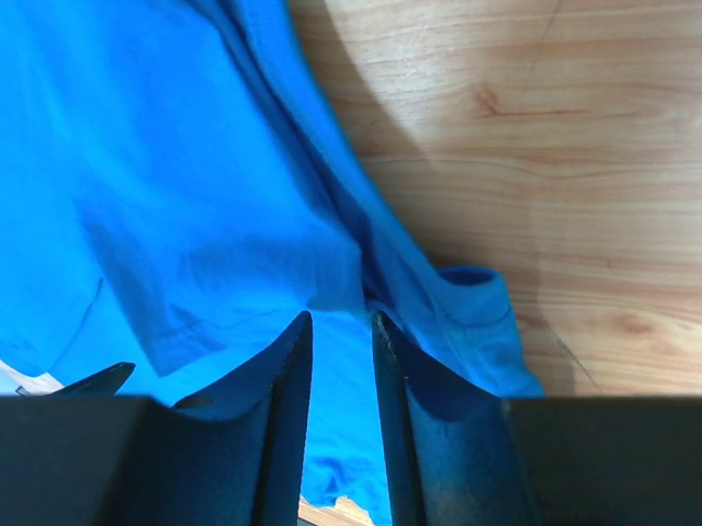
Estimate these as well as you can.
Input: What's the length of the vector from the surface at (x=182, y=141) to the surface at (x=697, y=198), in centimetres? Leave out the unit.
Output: 15.1
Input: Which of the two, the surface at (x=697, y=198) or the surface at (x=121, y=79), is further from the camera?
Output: surface at (x=121, y=79)
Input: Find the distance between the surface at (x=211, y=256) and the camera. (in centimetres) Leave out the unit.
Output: 18.0
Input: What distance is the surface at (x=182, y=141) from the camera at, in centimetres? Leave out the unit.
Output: 14.7
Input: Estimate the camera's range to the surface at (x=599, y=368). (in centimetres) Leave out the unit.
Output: 14.5
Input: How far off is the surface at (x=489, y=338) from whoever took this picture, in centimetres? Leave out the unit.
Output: 13.6
